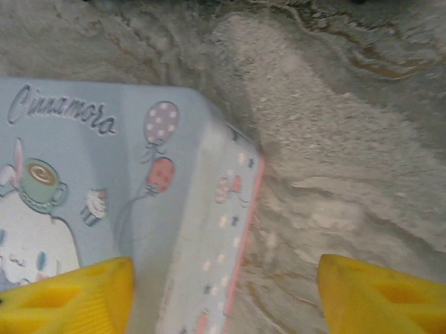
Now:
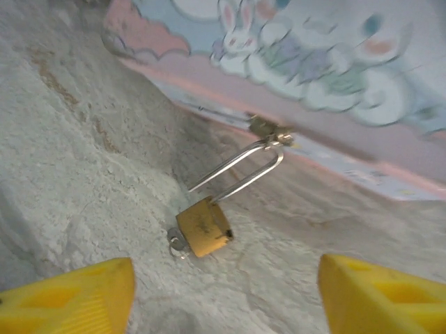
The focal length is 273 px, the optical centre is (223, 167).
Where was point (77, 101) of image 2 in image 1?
out of view
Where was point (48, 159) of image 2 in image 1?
out of view
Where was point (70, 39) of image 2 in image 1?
out of view
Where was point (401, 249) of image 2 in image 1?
out of view
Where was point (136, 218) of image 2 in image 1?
out of view
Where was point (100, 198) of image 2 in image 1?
out of view
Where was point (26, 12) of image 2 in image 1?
out of view
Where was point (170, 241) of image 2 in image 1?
out of view
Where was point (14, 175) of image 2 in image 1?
out of view
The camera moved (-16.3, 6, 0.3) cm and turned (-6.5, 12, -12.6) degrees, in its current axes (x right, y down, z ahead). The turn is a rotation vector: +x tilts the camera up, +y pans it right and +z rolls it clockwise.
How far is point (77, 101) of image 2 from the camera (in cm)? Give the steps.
Match in image 1: out of view, so can't triangulate
Depth ≈ 20.6 cm
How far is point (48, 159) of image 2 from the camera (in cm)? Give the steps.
Match in image 1: out of view, so can't triangulate
Depth ≈ 20.5 cm
